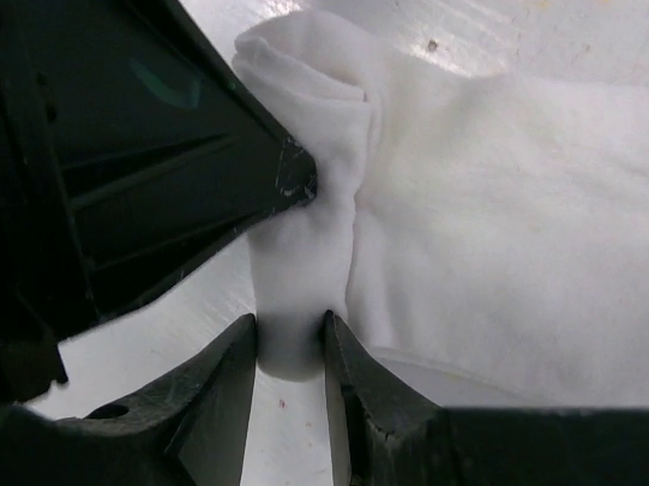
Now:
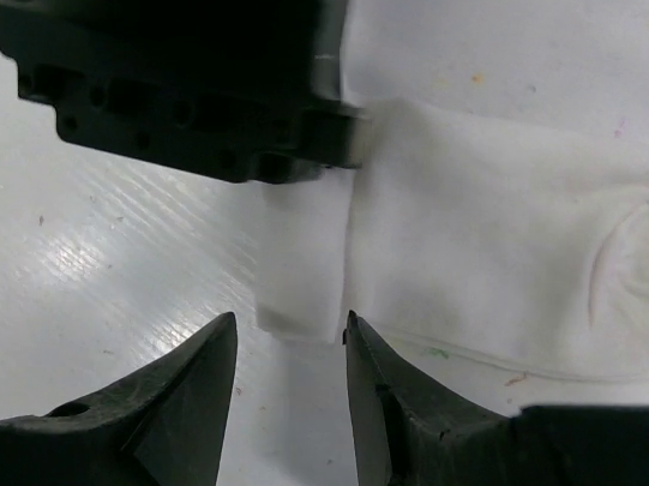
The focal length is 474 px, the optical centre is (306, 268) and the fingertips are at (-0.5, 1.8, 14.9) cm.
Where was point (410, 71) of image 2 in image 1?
out of view
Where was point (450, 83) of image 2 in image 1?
[557, 5]
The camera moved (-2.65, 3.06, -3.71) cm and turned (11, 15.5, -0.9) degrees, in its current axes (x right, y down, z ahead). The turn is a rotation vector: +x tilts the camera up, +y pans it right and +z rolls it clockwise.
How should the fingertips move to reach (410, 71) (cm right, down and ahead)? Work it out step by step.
Match in image 1: out of view, so can't triangulate
Estimated depth ≈ 18.7 cm
Right of the camera ≈ 4.2 cm
Down from the camera ≈ -7.9 cm
Offset = (right, down, depth) − fingertips = (4.2, -7.9, 18.7) − (-0.5, 1.8, 14.9) = (4.7, -9.7, 3.8) cm
Between the fingers? no
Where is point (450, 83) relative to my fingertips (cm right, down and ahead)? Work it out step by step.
Match in image 1: (557, 5)
Lens distortion: small
Without the rotation = (557, 5) rotated by (-11, -15.5, 0.9) degrees = (401, 134)
Disparity in y = 134 − 83 = 51 px
Pixels from centre = 134 − 268 = -134 px
Depth = (focal length × move down − pixels from centre × move ahead) / disparity = (474 × 3.06 − (-134) × (-3.71)) / 51 = (1450.44 − 497.14) / 51 = 953.3 / 51 = 18.7 cm
Right of the camera ≈ 5.8 cm
Down from the camera ≈ -7.4 cm
Offset = (right, down, depth) − fingertips = (5.8, -7.4, 18.7) − (-0.5, 1.8, 14.9) = (6.3, -9.2, 3.8) cm
Between the fingers? no
